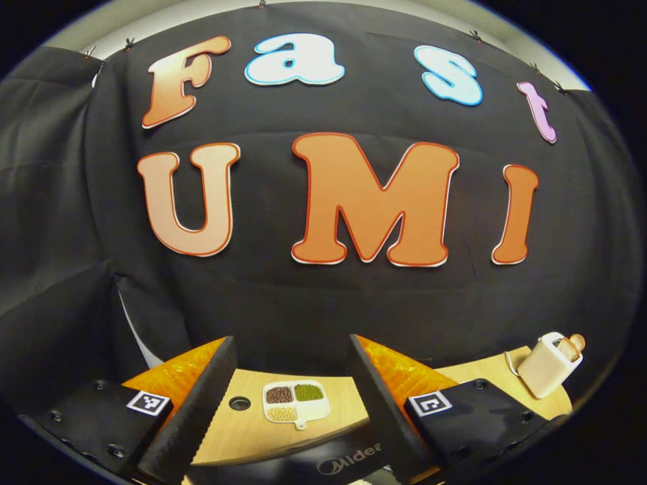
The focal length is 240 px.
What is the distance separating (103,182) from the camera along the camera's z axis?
18.60 inches

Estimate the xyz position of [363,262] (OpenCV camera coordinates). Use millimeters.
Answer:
(91, 49, 524)

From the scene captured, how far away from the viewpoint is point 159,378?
0.244ft

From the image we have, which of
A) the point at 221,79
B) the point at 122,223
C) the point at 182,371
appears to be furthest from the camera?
the point at 122,223

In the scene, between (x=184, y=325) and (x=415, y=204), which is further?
(x=184, y=325)

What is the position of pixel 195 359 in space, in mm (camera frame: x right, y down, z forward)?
(-68, 74, 102)

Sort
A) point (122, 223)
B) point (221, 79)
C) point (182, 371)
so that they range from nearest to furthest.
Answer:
point (182, 371)
point (221, 79)
point (122, 223)

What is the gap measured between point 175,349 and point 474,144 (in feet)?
4.075

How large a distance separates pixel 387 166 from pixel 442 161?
137 mm

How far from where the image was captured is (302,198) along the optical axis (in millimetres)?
484

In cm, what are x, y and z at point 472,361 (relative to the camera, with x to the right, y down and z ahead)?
(54.0, 45.4, 61.0)

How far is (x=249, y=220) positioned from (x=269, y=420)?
0.551 metres

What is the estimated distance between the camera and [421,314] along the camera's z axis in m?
0.560

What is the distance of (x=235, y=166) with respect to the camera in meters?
0.467

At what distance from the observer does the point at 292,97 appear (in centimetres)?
42.6

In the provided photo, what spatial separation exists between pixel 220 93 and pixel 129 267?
65.4 cm

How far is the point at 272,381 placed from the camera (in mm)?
553

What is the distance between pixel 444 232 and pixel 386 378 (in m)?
0.489

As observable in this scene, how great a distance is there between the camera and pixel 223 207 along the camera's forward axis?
1.635 ft

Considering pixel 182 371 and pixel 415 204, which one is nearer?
pixel 182 371

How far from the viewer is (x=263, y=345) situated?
0.620 metres

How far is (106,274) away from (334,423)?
82.2 centimetres

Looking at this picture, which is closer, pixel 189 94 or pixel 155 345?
pixel 189 94
